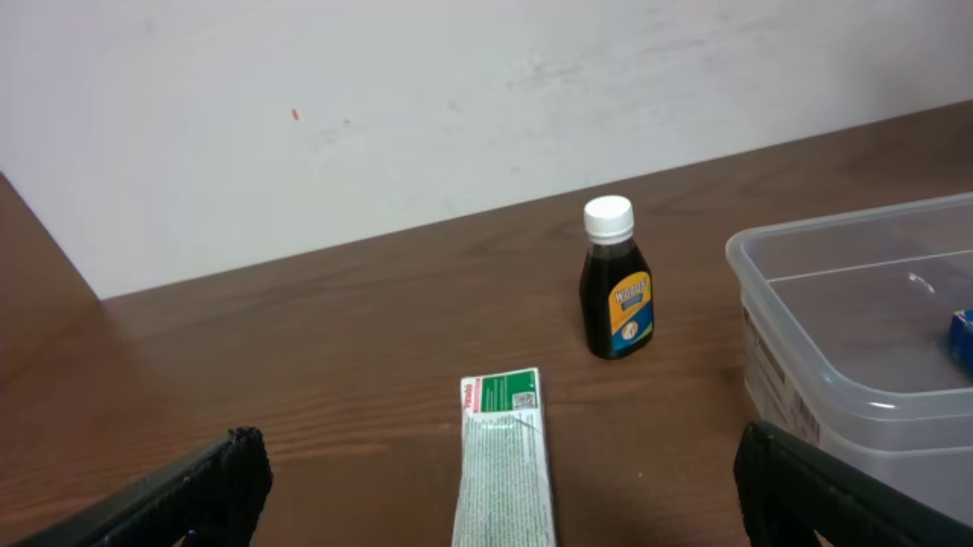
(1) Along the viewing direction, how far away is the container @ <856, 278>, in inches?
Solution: 10.9 inches
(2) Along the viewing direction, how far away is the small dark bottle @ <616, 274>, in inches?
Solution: 12.4 inches
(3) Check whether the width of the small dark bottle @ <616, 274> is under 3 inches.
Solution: yes
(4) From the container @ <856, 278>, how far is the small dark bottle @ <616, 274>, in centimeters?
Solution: 13.3 centimeters
